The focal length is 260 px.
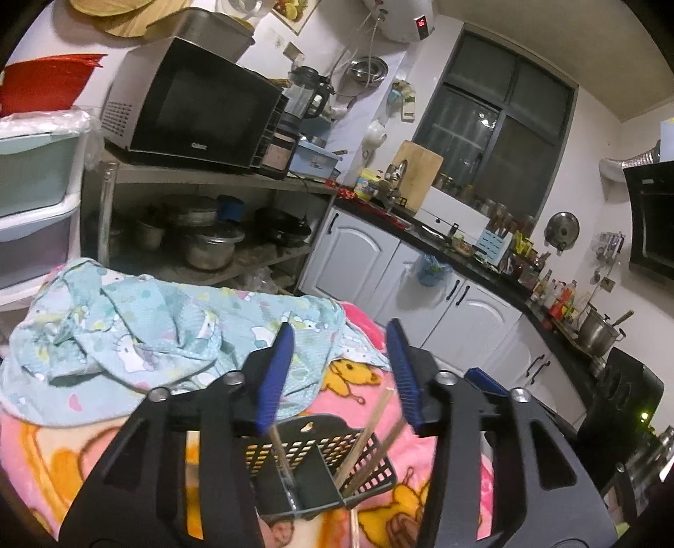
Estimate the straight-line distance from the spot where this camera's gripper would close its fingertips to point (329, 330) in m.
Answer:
0.420

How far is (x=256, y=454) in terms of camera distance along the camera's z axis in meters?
0.192

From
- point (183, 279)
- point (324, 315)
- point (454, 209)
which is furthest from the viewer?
point (454, 209)

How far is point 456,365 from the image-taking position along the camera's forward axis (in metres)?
1.365

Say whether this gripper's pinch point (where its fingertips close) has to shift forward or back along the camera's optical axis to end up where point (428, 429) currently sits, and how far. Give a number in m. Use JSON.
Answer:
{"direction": "back", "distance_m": 0.066}

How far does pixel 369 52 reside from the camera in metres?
1.309

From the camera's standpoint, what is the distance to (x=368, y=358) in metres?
0.539

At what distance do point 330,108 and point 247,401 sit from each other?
1.426 metres

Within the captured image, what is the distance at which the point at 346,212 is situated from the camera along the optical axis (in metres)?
1.404

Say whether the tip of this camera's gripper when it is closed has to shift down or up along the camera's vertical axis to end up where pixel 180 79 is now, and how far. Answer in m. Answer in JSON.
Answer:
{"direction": "up", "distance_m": 0.422}

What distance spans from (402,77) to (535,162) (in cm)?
120.2

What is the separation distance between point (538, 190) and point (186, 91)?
85.16 inches

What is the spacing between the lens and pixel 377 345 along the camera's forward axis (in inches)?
23.84

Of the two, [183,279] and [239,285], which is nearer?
[183,279]

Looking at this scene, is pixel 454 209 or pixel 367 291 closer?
pixel 367 291

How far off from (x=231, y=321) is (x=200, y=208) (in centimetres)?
52.4

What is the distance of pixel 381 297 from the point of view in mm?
1442

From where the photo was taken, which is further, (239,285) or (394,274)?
(394,274)

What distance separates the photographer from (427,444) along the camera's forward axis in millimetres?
365

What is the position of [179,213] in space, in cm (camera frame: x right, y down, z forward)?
(-51.1, -17.9, 72.0)

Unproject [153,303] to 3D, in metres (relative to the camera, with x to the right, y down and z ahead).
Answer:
(-0.301, 0.058, 0.349)

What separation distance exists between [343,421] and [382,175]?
1.742 meters

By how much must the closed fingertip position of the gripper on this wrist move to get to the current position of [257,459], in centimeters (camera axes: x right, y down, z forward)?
(-7.9, 15.5, 6.7)

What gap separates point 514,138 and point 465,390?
2.231 meters

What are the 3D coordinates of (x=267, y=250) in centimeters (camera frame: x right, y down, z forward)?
(-32.2, -8.4, 117.8)

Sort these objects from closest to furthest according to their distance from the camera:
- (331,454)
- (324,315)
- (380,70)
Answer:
(331,454) < (324,315) < (380,70)

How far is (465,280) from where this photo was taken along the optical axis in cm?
125.0
